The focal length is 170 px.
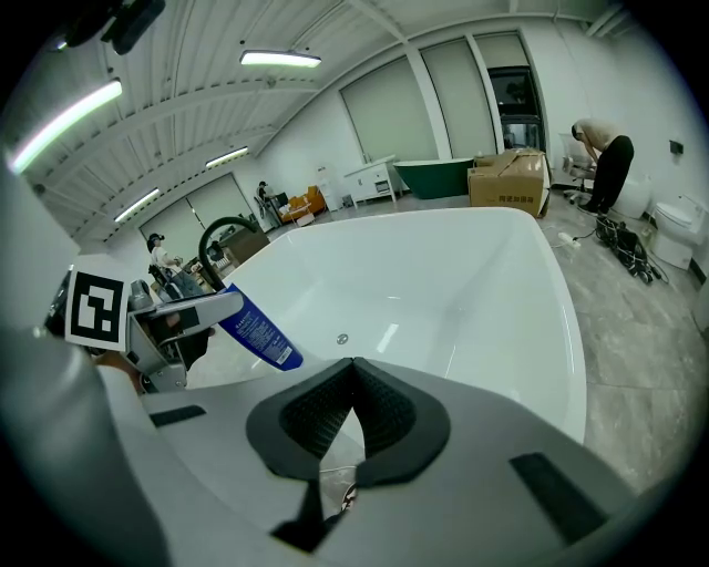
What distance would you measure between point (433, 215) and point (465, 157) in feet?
9.459

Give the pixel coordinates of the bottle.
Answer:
(256, 329)

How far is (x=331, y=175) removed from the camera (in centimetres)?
378.5

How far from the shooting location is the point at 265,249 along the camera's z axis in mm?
1100

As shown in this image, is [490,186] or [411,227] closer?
[411,227]

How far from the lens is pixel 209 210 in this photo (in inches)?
165.84

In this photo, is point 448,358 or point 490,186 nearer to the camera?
point 448,358

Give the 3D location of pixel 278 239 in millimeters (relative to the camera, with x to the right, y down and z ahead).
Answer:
(-577, -309, 1165)

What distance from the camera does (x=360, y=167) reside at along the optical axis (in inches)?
111.66

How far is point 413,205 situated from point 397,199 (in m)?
0.651

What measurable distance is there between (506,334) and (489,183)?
1.519m

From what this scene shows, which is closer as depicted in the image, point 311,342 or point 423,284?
point 423,284

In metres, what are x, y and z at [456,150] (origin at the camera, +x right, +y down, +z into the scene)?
(1.714, -2.236, 2.168)

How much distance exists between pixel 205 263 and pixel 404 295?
0.871 metres

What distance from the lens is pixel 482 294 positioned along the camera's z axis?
58.8cm

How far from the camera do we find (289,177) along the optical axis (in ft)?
14.908

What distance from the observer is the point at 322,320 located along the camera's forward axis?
3.340ft

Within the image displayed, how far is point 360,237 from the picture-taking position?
863 millimetres
